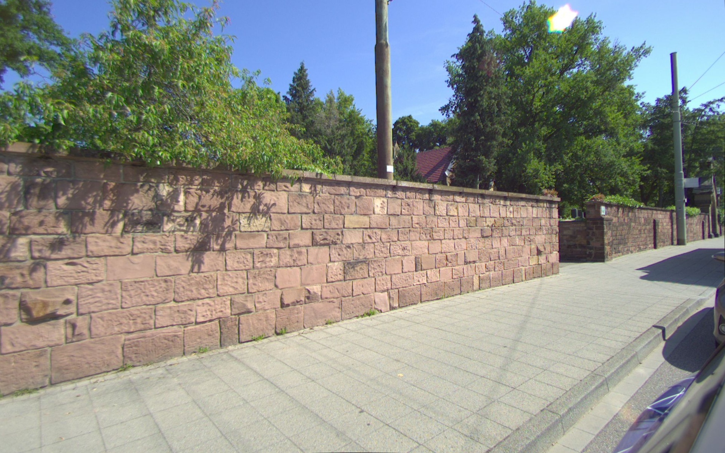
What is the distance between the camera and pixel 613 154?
28.7 m

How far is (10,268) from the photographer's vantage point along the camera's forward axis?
2979 mm

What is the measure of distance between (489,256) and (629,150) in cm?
3295

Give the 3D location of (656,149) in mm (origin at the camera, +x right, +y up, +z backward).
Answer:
(25737, 6046, -32281)

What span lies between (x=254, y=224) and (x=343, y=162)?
21980 mm

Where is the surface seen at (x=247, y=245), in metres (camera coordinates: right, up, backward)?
(-1.25, -0.25, -4.26)

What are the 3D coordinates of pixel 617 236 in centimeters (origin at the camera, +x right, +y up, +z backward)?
(982, -53, -1415)

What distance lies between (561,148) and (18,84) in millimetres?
31143

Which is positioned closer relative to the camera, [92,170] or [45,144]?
[45,144]

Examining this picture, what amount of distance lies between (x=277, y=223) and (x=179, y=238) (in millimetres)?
1108

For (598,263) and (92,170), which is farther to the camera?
(598,263)

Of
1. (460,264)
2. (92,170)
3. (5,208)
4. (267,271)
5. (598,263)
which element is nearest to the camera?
(5,208)

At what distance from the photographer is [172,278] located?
3739 millimetres

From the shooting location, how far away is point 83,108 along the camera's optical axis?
9.55ft

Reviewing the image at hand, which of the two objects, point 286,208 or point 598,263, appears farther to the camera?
point 598,263

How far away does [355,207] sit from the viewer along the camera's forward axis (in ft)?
17.5

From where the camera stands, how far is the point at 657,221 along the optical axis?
18.0 m

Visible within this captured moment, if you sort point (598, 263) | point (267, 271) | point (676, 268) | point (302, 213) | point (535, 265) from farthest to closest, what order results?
point (598, 263)
point (676, 268)
point (535, 265)
point (302, 213)
point (267, 271)

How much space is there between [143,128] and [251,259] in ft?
5.56

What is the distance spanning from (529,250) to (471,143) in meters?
10.7

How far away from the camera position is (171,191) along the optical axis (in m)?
3.76

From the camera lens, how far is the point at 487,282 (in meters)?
7.53

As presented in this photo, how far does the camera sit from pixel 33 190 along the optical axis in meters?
3.07
